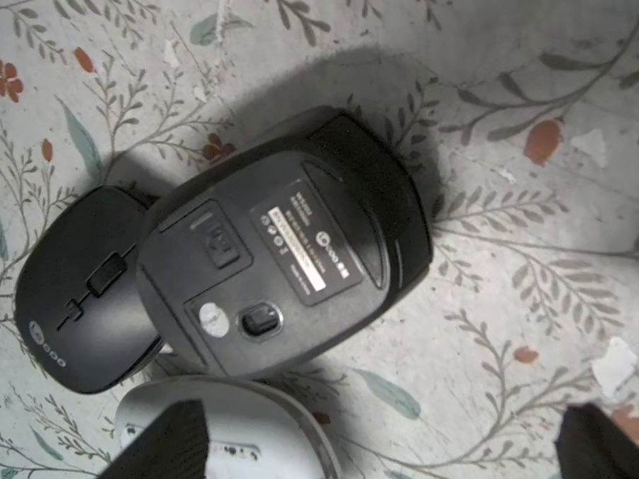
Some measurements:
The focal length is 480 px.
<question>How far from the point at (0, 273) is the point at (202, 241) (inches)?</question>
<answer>7.5 in</answer>
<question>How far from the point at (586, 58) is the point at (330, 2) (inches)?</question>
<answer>2.6 in</answer>
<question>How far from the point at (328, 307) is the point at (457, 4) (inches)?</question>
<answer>3.1 in</answer>
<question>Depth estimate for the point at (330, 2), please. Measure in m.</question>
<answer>0.122 m</answer>
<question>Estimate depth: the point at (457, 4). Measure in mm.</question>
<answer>106 mm</answer>
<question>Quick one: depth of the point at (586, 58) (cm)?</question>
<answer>9.7 cm</answer>
